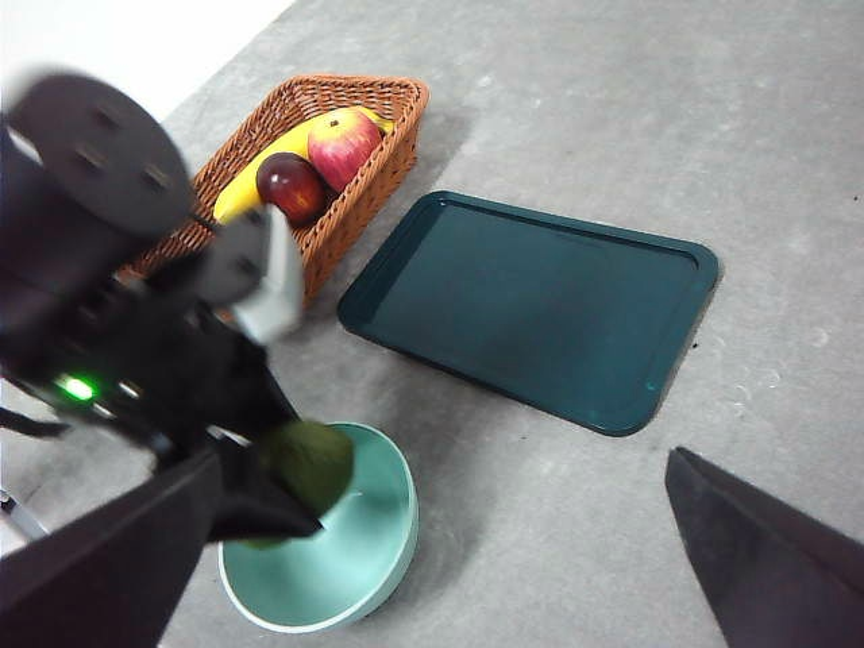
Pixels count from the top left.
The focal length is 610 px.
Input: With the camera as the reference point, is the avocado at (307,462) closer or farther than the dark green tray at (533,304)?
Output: closer
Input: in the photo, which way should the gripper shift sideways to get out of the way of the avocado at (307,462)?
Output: right
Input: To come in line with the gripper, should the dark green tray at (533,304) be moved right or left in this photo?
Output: left
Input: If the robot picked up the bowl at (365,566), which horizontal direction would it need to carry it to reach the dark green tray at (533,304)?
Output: right
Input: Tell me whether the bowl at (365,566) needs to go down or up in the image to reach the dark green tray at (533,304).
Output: up
